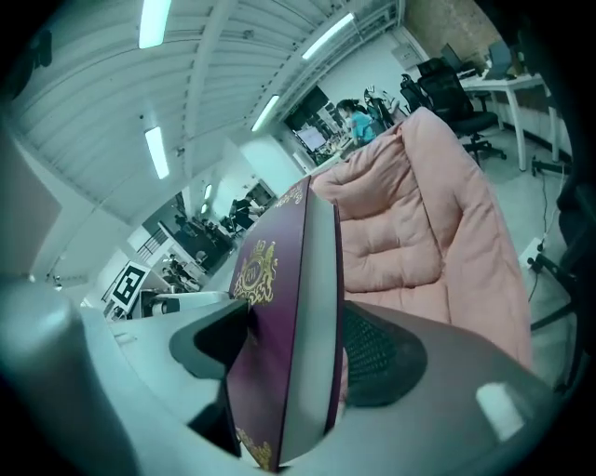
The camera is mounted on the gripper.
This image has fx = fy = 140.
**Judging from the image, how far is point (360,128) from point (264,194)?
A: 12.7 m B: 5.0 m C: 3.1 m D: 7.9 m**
C

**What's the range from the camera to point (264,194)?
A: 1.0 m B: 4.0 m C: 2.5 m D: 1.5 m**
B

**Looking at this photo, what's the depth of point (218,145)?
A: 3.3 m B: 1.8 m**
A

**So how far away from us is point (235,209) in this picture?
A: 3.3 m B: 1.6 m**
A

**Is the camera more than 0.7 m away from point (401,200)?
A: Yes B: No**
B

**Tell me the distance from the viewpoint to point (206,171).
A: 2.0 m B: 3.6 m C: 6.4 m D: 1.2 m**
B

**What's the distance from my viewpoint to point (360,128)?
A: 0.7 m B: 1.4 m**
B

